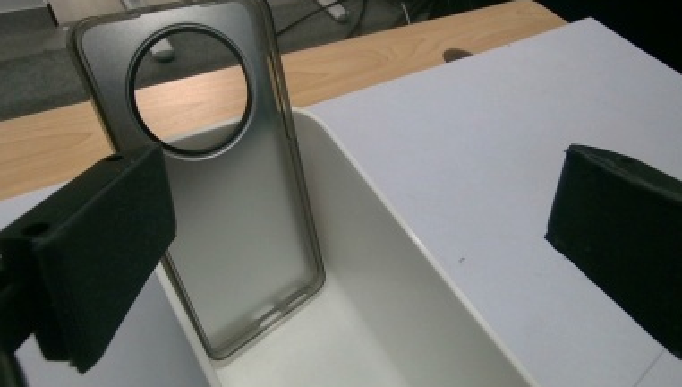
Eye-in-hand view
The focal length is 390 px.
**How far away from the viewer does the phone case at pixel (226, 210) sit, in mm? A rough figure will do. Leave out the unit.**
188

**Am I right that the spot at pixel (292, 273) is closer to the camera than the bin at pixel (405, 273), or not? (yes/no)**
no

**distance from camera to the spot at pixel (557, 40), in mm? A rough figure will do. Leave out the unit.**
504

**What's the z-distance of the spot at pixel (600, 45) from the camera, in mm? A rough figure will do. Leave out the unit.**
515

